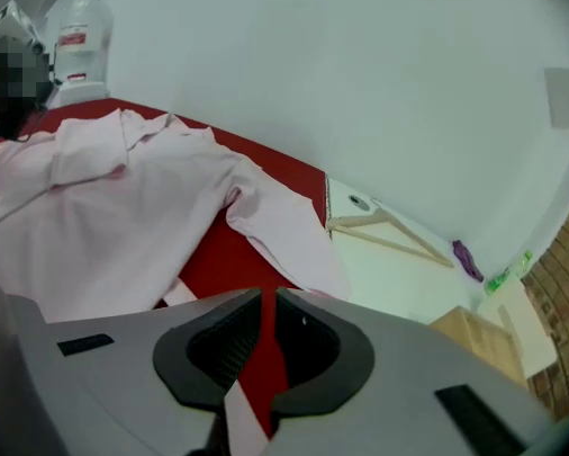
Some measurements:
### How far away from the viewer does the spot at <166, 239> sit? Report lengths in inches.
5.9 inches

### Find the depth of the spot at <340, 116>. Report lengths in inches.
17.1 inches

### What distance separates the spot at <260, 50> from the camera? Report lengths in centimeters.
34.9 centimeters

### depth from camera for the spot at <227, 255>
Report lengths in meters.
0.182 meters

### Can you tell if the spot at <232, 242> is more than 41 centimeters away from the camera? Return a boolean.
false

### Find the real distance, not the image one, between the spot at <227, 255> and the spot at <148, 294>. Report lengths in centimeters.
8.9 centimeters

